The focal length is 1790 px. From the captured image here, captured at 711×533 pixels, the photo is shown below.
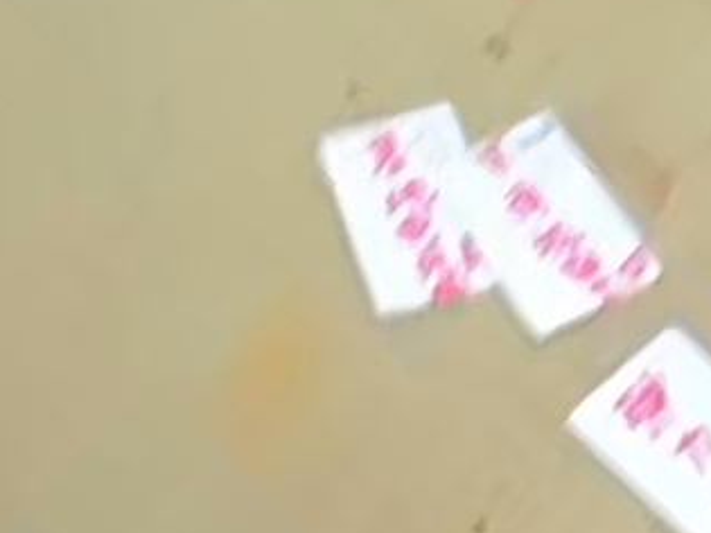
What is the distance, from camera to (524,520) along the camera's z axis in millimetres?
683

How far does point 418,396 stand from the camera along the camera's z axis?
0.71 metres

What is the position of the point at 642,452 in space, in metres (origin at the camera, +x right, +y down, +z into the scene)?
(0.111, 0.072, 0.692)

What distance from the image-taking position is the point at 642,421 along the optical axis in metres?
0.70

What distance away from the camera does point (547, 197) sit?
2.460 ft

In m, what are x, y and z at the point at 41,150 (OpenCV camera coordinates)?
(-0.141, -0.052, 0.811)

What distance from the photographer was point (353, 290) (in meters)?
0.74

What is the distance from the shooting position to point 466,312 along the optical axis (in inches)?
28.70

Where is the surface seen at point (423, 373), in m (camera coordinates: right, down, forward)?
(0.027, 0.043, 0.720)

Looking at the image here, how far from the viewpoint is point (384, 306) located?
73.3 cm

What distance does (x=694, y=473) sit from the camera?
2.254ft

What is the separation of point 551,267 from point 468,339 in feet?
0.15

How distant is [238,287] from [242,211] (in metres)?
0.04

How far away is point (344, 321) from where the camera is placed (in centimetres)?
74.0
